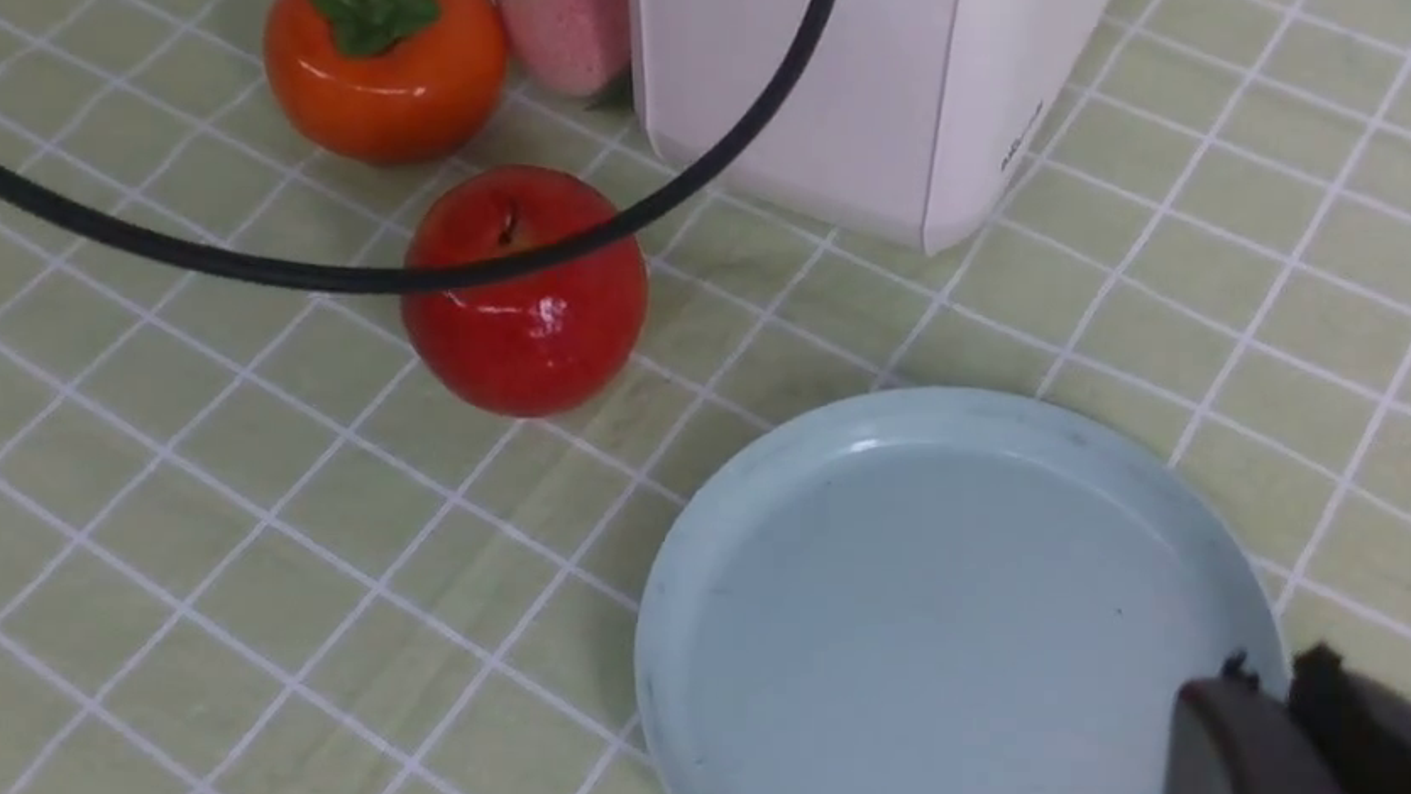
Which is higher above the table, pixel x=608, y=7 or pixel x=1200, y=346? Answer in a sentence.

Pixel x=608, y=7 is higher.

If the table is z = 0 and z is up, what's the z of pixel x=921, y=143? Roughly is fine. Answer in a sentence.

It's 8 cm up.

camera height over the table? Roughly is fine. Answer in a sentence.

It's 43 cm up.

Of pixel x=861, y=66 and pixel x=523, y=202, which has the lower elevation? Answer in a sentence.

It's pixel x=523, y=202.

